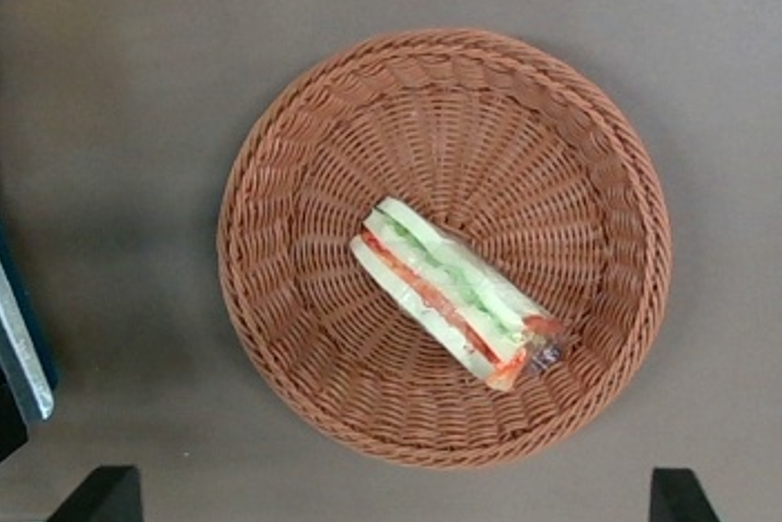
Confirm or deny: the reddish-brown wicker basket at 468,126 is wider than 10 cm.
yes
How far away from the viewer does the reddish-brown wicker basket at 468,126 sit (centimeters)? Use a full sentence.
Seen from the camera, the reddish-brown wicker basket at 468,126 lies at a depth of 58.1 cm.
